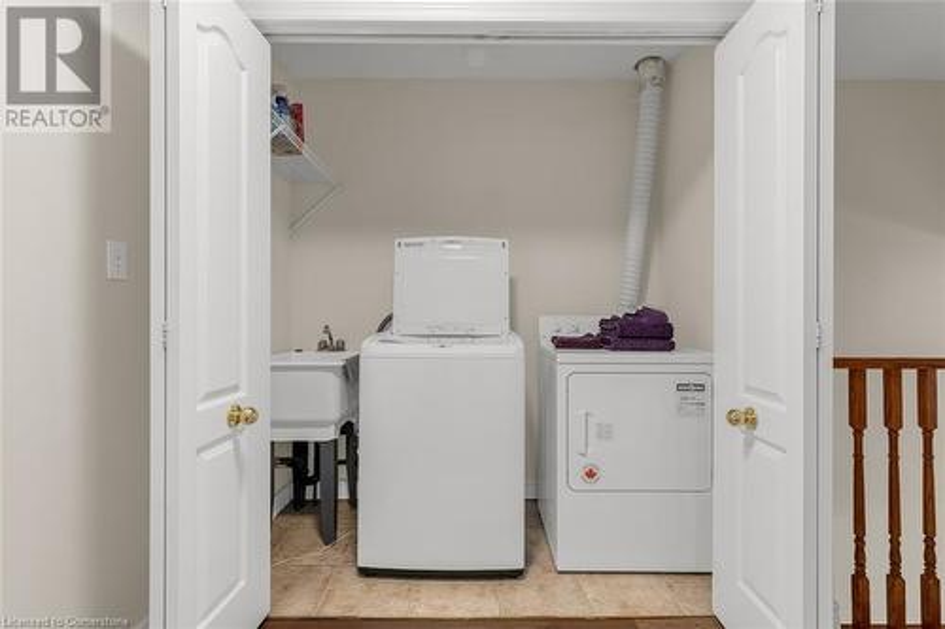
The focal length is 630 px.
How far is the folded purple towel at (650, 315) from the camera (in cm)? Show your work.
Edge pixels: (624, 315), (670, 321)
Physical span ≈ 19.9 cm
Span in the image = √((670 − 624)² + (321 − 315)²) = 46 px
Distance = focal length × physical span / span in the image = 630 × 19.9 / 46 = 272.5 cm
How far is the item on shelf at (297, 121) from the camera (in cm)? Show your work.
Edge pixels: (297, 101), (300, 139)
Physical span ≈ 18.6 cm
Span in the image = √((300 − 297)² + (139 − 101)²) = 38 px
Distance = focal length × physical span / span in the image = 630 × 18.6 / 38 = 308.4 cm
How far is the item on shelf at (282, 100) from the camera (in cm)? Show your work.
Edge pixels: (279, 84), (282, 117)
Physical span ≈ 14.3 cm
Span in the image = √((282 − 279)² + (117 − 84)²) = 33 px
Distance = focal length × physical span / span in the image = 630 × 14.3 / 33 = 273.0 cm
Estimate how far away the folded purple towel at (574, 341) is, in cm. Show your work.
Edge pixels: (551, 341), (604, 341)
Physical span ≈ 24.4 cm
Span in the image = 604 − 551 = 53 px
Distance = focal length × physical span / span in the image = 630 × 24.4 / 53 = 290.0 cm
